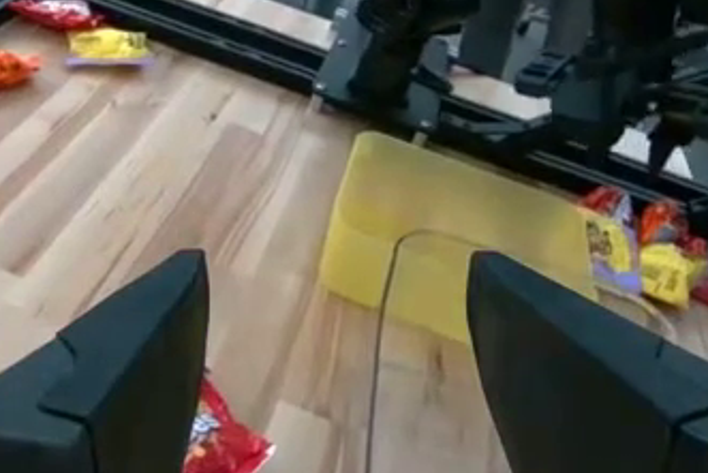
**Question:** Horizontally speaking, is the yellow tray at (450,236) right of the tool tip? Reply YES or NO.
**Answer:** YES.

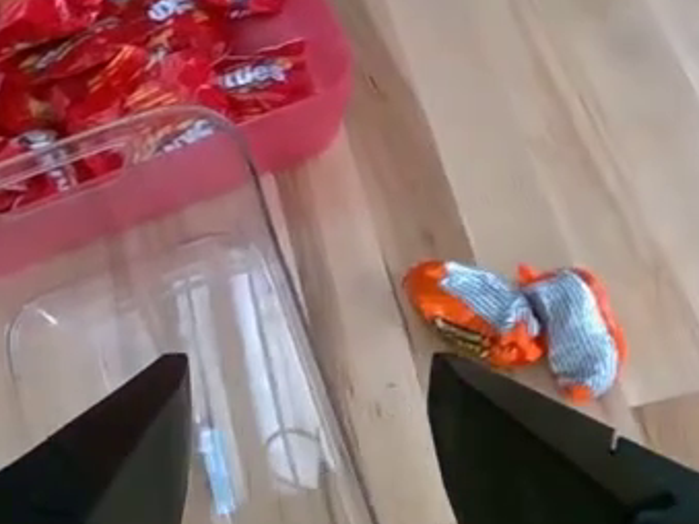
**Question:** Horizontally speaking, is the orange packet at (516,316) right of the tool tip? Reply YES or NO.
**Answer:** YES.

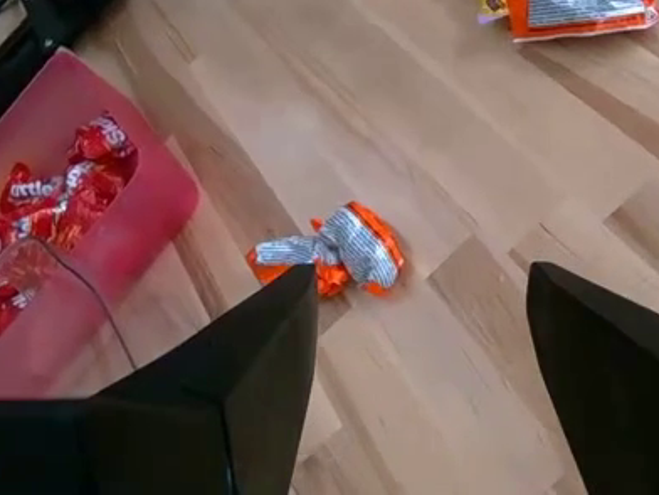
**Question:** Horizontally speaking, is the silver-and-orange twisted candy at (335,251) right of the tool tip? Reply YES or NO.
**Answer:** NO.

